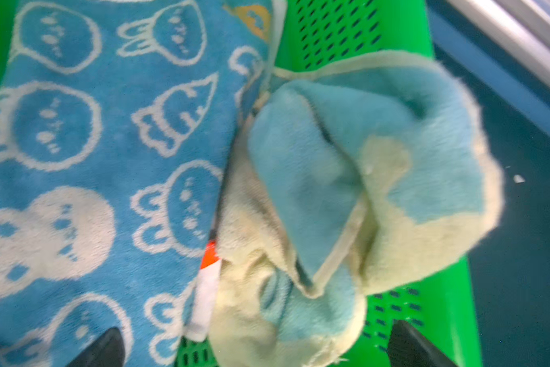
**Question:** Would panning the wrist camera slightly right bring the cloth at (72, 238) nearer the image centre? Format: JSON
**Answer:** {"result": "no"}

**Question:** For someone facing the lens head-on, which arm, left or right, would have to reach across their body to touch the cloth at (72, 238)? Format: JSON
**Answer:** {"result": "left"}

